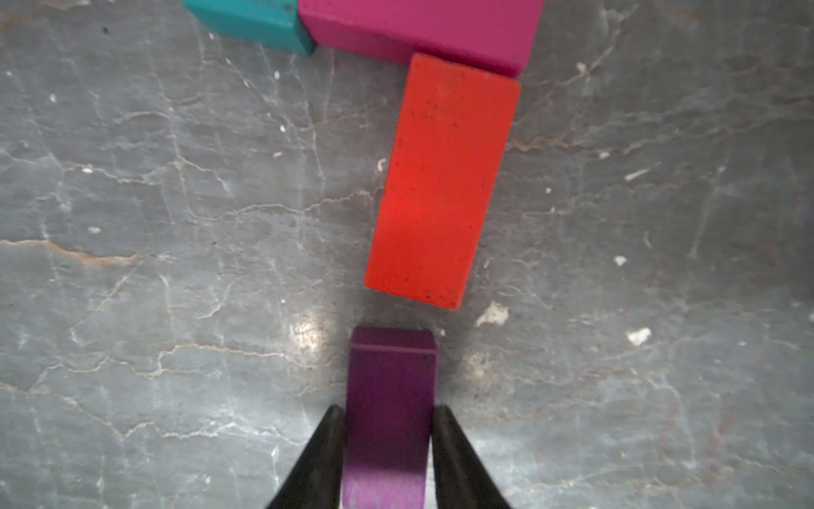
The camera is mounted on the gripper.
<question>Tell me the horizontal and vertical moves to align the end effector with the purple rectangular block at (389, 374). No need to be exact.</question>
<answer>Left 2 mm, up 19 mm</answer>
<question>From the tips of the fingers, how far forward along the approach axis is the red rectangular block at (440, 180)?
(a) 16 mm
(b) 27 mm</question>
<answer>a</answer>
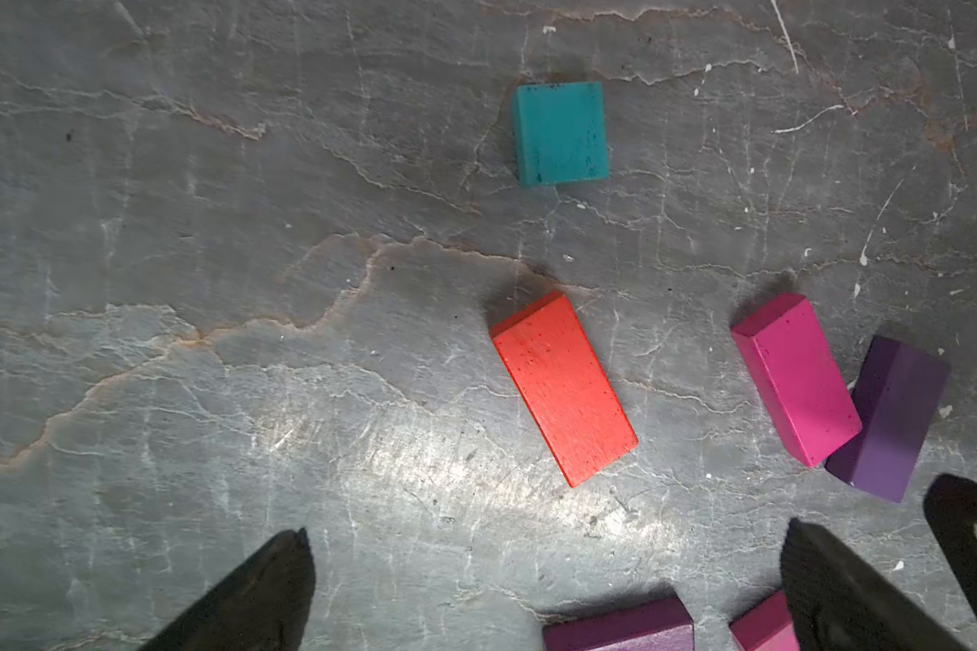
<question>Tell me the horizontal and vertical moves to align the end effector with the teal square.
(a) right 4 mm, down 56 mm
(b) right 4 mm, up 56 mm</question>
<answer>b</answer>
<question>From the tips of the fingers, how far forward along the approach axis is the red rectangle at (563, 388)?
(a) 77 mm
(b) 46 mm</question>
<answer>a</answer>
